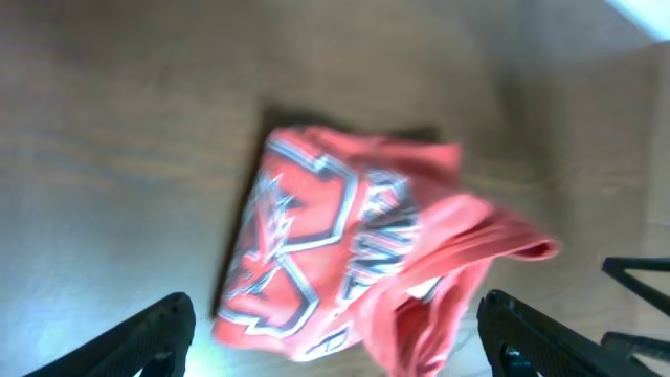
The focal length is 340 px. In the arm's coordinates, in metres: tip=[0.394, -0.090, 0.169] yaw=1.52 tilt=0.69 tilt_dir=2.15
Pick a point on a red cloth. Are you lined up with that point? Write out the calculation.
Red cloth: pixel (366, 225)
Going straight down, the gripper lands at: (198, 220)
Offset right in the image: about 0.102 m
Offset up in the image: about -0.002 m
Image right, in the arm's axes = (cos(yaw), sin(yaw)) = (cos(1.52), sin(1.52)) = (0.051, 0.999)
Image up, in the arm's axes = (-sin(yaw), cos(yaw)) = (-0.999, 0.051)
Move = offset right * image right + offset up * image up = 0.102 * (0.051, 0.999) + (-0.002) * (-0.999, 0.051) = (0.007, 0.102) m
New position = tip + move = (0.394, -0.090) + (0.007, 0.102) = (0.401, 0.012) m
Distance to move = sqrt(0.007^2 + 0.102^2) = 0.102 m
Lined up (within 0.02 m)? 0.102 >= 0.02, so no
